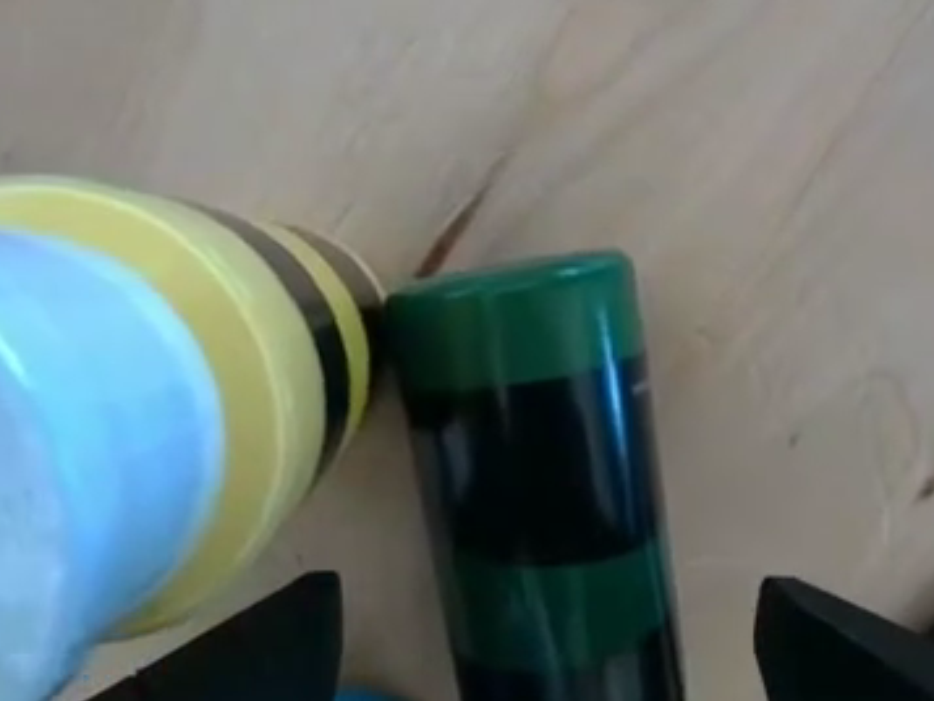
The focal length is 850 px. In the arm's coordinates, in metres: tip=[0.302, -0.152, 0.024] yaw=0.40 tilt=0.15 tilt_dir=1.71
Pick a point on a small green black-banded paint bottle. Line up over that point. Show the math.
Small green black-banded paint bottle: at (545, 550)
Going straight down, the gripper lands at: (546, 611)
Error right in the picture ≈ 0.000 m
Error up in the picture ≈ 0.009 m
Picture right, in the arm's axes = (cos(yaw), sin(yaw)) = (cos(0.40), sin(0.40)) = (0.921, 0.389)
Picture up, in the arm's axes = (-sin(yaw), cos(yaw)) = (-0.389, 0.921)
Move = error right * picture right + error up * picture up = 0.000 * (0.921, 0.389) + 0.009 * (-0.389, 0.921) = (-0.004, 0.008) m
Goal = tip + move = (0.302, -0.152) + (-0.004, 0.008) = (0.298, -0.144) m
Length of the move = sqrt((-0.004)^2 + 0.008^2) = 0.009 m
Lined up before moving (within 0.02 m)? 0.009 < 0.02, so yes
